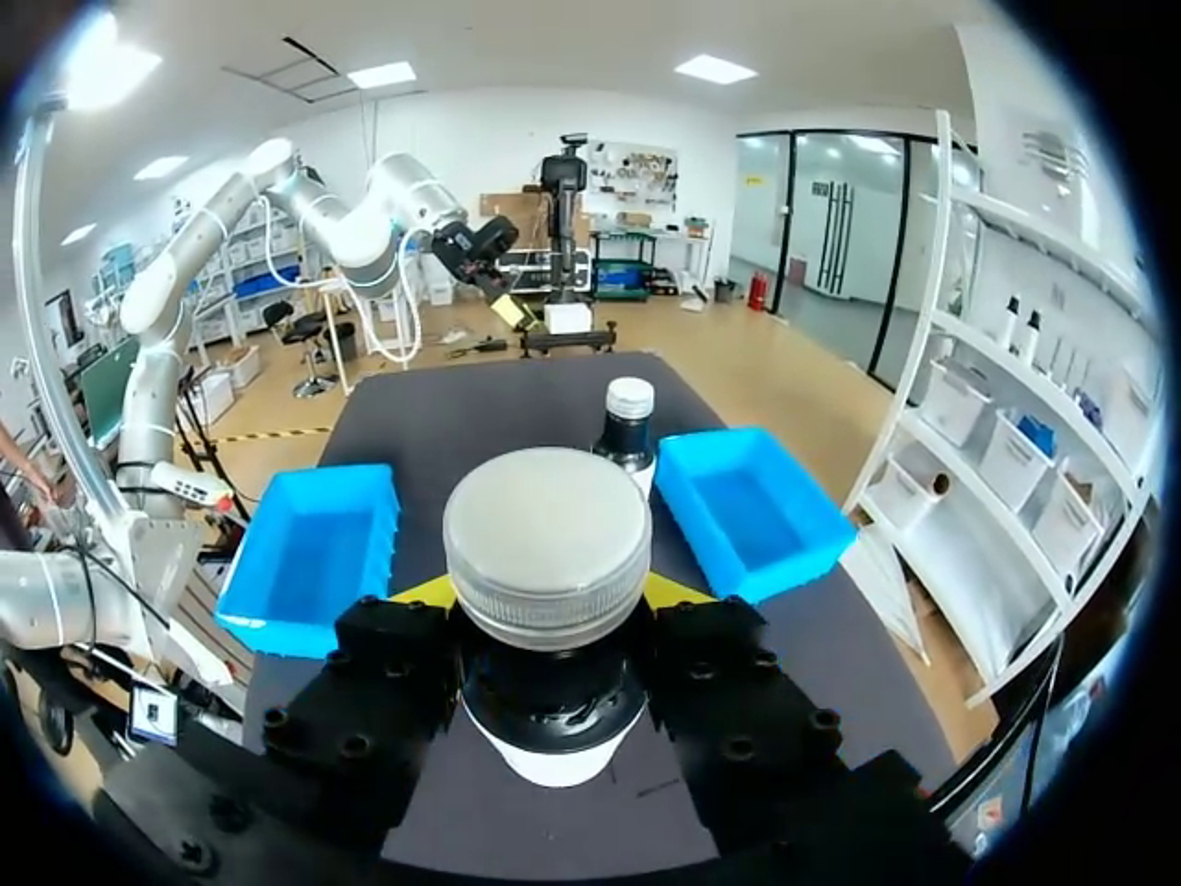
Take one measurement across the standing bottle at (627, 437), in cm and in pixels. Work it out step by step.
Physical span ~ 4.6 cm
Edges: (600, 437), (652, 437)
Span in the image = 652 - 600 = 52 px
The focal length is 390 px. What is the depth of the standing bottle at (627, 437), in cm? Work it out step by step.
Depth = focal length * physical span / span in the image = 390 * 4.6 / 52 = 34.5 cm
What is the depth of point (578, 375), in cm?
78.8
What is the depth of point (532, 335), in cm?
264.4
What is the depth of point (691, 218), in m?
4.267
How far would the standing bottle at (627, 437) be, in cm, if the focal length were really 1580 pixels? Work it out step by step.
Depth = focal length * physical span / span in the image = 1580 * 4.6 / 52 = 139.8 cm
